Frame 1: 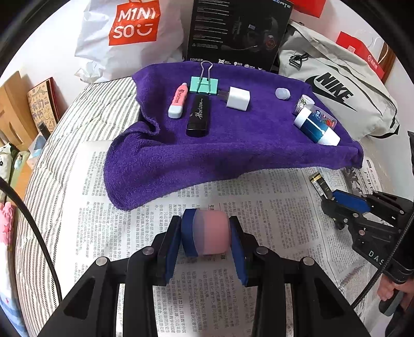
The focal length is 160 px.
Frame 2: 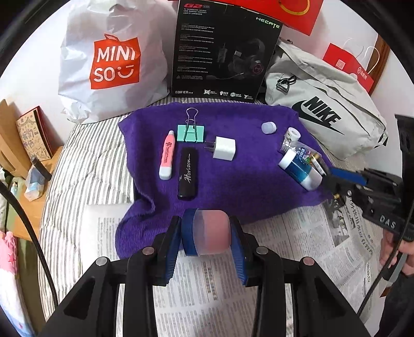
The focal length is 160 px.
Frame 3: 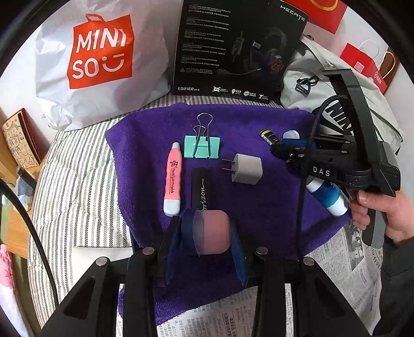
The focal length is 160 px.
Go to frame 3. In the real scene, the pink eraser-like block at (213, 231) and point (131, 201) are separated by 0.071 m, point to point.
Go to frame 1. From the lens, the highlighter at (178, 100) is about 0.184 m away.
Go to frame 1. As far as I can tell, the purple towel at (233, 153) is 0.129 m from the camera.
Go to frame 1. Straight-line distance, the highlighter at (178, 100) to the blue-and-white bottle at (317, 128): 0.199 m.
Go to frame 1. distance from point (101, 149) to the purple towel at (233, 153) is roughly 0.142 m
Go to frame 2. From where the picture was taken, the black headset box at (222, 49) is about 0.235 m away.
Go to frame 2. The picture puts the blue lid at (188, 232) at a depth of 0.103 m.
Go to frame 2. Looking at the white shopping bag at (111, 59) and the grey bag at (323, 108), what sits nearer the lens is the white shopping bag.
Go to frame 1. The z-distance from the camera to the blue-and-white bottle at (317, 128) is 0.178 m.
